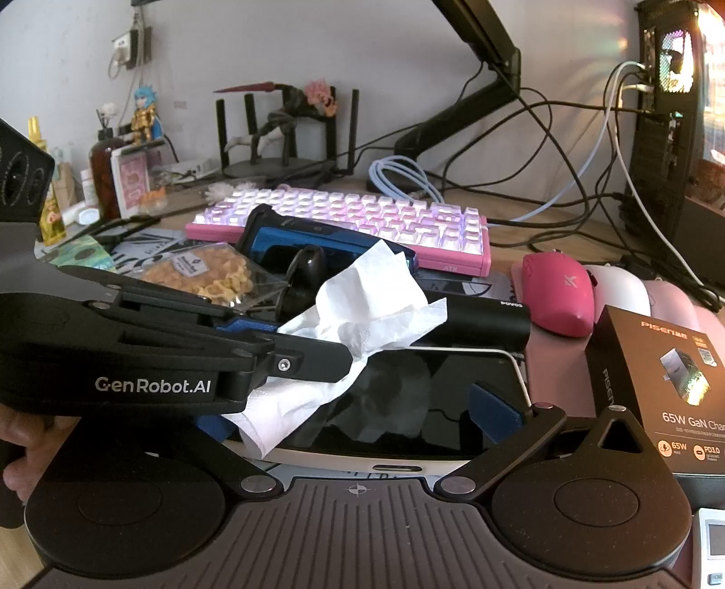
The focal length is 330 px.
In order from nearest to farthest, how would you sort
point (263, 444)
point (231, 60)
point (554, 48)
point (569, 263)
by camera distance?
point (263, 444) < point (569, 263) < point (554, 48) < point (231, 60)

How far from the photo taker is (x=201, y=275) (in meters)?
0.224

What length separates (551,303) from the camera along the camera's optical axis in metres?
0.213

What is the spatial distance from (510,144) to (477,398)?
0.511 metres

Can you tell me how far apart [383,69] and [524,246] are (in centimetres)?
38.9

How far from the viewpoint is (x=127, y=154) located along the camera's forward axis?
414 millimetres

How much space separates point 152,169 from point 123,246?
23.4 centimetres

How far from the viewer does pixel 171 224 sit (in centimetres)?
40.4

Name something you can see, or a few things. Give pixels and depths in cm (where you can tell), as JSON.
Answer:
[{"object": "black charger box", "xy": [661, 375]}, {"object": "black cylinder", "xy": [480, 319], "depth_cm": 18.8}, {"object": "pink mouse", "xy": [557, 294], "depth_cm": 21.3}, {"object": "pink keyboard", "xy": [353, 222]}]

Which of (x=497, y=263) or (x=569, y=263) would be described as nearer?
(x=569, y=263)

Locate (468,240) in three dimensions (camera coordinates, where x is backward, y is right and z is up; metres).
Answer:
(-0.285, 0.098, 0.056)

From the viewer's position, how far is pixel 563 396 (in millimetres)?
170

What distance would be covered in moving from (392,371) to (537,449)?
0.112 meters

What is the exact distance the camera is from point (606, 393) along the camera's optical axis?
149mm

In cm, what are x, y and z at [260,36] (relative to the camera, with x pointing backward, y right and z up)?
(-49.5, -19.2, 52.7)

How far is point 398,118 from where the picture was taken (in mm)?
521

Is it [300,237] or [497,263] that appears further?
[497,263]

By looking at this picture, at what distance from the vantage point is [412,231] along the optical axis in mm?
299
